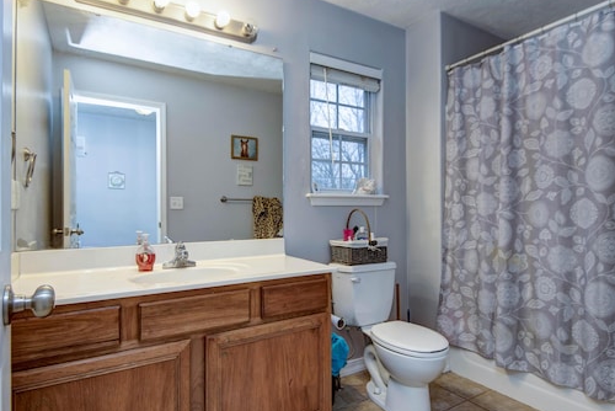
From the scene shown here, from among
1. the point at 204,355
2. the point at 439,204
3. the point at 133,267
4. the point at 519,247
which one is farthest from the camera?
the point at 439,204

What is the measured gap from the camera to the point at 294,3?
2201mm

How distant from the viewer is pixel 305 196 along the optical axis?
223 centimetres

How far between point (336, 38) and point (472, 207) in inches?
54.8

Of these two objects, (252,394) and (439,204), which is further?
(439,204)

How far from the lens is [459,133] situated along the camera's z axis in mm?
2340

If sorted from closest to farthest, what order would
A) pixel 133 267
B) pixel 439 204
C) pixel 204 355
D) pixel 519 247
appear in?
1. pixel 204 355
2. pixel 133 267
3. pixel 519 247
4. pixel 439 204

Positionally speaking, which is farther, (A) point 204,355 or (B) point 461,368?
(B) point 461,368

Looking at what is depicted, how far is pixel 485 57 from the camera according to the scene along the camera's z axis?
7.73 feet

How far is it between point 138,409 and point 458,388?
1817 millimetres

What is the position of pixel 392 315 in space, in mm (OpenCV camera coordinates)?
(603, 774, 2530)

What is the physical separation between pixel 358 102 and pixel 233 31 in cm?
99

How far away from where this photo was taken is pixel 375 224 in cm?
249

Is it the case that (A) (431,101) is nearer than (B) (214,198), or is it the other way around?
(B) (214,198)

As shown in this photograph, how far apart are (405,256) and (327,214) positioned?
0.73m

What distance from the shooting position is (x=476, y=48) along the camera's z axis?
8.62 ft

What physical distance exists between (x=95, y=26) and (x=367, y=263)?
5.96 feet

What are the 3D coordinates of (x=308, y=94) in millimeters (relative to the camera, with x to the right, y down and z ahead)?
(6, -690, 2248)

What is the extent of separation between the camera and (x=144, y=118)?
1.75m

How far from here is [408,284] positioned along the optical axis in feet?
8.60

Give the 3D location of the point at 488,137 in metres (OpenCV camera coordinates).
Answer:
(1.10, -0.41, 2.19)

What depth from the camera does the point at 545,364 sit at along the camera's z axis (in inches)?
74.1

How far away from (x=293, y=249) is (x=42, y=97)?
1.41 metres
